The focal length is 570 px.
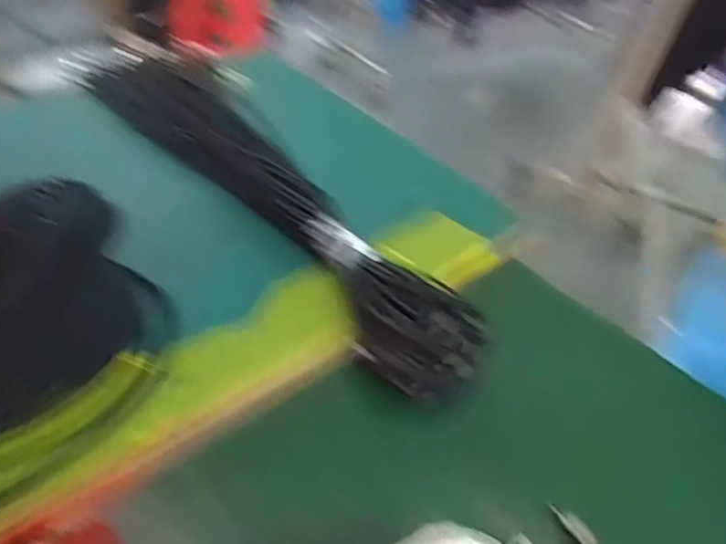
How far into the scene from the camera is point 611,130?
208.0cm

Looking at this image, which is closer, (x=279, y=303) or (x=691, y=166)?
(x=279, y=303)

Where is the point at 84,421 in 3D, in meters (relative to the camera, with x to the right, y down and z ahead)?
(-0.217, 0.116, 0.426)

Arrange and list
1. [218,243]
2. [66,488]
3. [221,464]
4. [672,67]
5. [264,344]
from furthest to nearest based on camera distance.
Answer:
[672,67] > [218,243] > [264,344] > [221,464] > [66,488]

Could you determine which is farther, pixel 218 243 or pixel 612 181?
pixel 612 181

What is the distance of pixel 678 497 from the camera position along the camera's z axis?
58.9cm

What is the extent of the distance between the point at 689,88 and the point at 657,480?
5.856ft

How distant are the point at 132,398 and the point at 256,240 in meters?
0.462

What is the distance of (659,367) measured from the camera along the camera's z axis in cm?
64.5

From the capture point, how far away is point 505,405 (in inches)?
27.33

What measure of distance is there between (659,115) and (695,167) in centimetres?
21.6

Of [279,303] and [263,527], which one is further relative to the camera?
[279,303]

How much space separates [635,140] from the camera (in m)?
2.075

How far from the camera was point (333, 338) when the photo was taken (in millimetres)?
530

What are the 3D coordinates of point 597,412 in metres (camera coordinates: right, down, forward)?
(0.261, 0.157, 0.660)

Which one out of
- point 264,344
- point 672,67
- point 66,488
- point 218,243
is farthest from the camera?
point 672,67

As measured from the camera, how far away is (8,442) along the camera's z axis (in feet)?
1.313

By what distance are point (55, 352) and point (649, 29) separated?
6.587 ft

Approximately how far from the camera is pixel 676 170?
205.8cm

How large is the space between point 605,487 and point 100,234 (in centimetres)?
56.9

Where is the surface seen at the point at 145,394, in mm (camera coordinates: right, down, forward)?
(-178, 101, 452)

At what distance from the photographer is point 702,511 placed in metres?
0.571

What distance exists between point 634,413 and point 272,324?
0.411m
